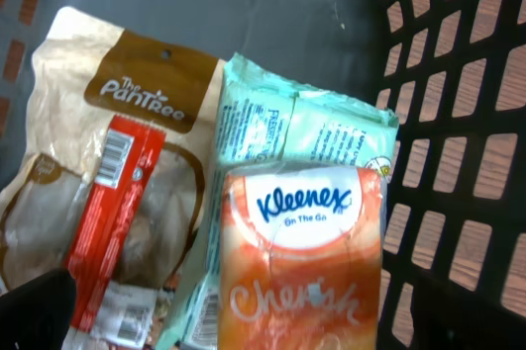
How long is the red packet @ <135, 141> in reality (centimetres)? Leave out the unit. 12
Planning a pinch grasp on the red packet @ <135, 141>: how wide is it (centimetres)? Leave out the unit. 3
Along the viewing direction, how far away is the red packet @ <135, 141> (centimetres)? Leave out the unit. 19
